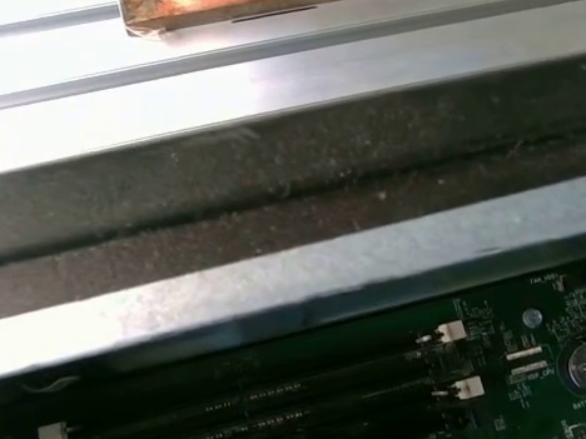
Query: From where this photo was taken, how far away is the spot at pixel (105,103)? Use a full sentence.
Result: The distance between the camera and the spot at pixel (105,103) comes out to 245 millimeters.
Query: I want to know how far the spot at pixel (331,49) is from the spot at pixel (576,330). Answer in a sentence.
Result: A straight line from the spot at pixel (331,49) to the spot at pixel (576,330) would be 173 millimeters long.
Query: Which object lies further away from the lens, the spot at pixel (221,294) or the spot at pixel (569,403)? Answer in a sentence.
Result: Ranking the spot at pixel (221,294) and the spot at pixel (569,403) by depth, the farther comes out as the spot at pixel (569,403).
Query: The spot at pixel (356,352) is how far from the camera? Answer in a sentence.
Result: In this image, the depth of the spot at pixel (356,352) is roughly 188 millimeters.
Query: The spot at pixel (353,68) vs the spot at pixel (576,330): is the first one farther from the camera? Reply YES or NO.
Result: YES
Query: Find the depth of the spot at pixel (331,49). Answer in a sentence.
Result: Looking through the camera, the spot at pixel (331,49) is about 256 millimeters away.
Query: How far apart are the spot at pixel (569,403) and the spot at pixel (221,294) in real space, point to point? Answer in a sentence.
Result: distance from the spot at pixel (569,403) to the spot at pixel (221,294) is roughly 191 millimeters
